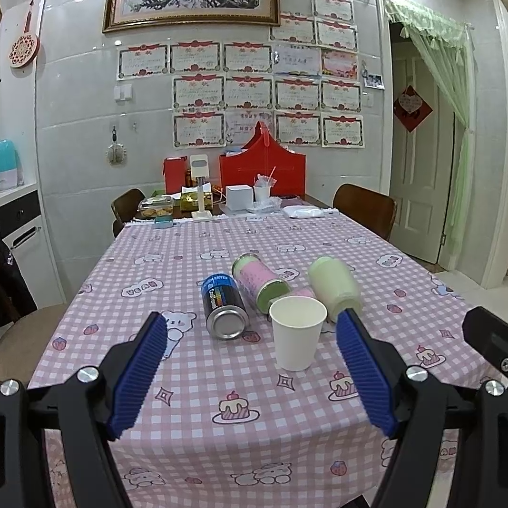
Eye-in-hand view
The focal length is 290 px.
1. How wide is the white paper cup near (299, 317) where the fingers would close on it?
5.8 cm
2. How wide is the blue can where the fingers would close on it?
5.9 cm
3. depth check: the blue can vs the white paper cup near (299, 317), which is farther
The blue can
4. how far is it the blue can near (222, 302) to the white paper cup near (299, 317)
12.3 cm
